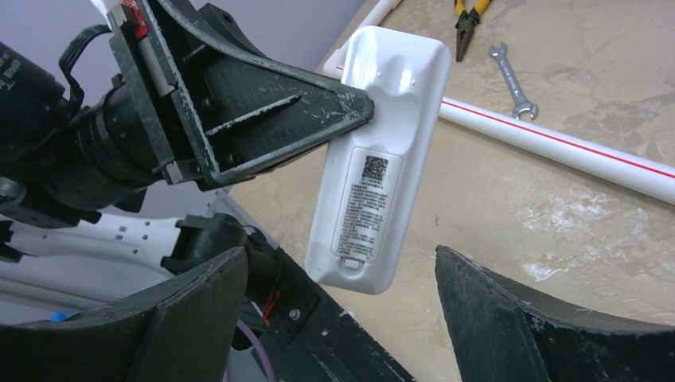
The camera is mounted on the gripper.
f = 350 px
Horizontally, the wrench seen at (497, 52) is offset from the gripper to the right.
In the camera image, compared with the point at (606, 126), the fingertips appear lower.
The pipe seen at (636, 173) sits 0.255m from the gripper's fingertips.
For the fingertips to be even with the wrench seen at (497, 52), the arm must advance 0.343m.
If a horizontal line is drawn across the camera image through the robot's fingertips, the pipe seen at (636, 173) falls above it.
